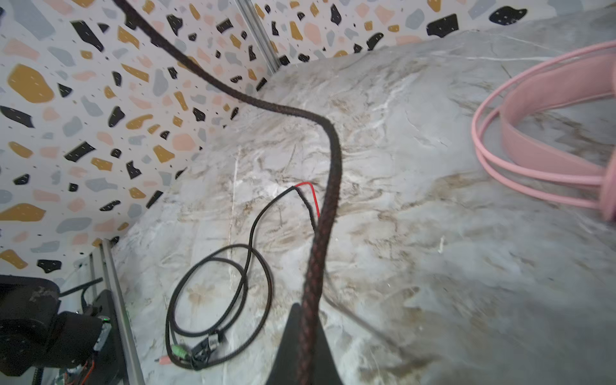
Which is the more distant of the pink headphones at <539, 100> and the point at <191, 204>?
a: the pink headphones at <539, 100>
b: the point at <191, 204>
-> b
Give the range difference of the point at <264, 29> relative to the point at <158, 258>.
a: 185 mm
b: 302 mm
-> b
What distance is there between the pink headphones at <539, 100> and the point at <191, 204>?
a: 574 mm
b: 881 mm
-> a
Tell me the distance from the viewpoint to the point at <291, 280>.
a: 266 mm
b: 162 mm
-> a
